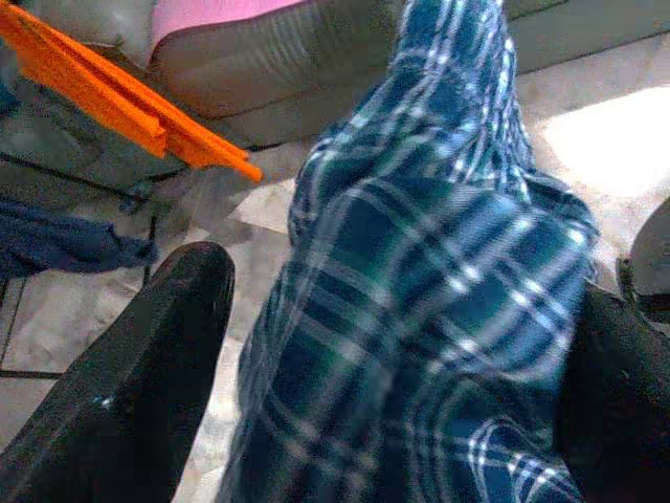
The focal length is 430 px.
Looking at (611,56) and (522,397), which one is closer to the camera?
(522,397)

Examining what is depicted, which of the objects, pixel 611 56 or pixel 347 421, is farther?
pixel 611 56

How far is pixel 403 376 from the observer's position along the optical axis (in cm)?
7.5

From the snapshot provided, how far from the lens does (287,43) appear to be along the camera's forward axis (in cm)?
81.1

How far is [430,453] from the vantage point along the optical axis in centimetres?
7.5

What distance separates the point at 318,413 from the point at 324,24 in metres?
0.83

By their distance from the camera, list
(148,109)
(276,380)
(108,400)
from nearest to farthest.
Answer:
(108,400), (276,380), (148,109)

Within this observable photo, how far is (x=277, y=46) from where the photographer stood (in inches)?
32.23

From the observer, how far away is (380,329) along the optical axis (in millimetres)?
76

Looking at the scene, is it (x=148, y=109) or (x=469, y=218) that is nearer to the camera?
(x=469, y=218)

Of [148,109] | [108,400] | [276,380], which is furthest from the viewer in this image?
[148,109]

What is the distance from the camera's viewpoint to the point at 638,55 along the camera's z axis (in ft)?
2.93

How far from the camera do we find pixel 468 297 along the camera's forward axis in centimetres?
7.4

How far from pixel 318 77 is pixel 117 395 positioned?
924 mm

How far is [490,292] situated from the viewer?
0.07m

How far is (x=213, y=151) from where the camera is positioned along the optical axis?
880 mm

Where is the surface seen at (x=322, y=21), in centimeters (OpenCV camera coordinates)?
(-2.7, -42.0, 77.3)

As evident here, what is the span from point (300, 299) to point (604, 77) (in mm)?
1076

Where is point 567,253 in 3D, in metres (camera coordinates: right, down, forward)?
(0.041, 0.000, 0.076)

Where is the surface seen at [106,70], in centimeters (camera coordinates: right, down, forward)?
(-39.4, -30.7, 72.0)

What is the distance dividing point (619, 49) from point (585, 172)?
0.31m

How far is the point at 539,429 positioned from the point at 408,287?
34 mm
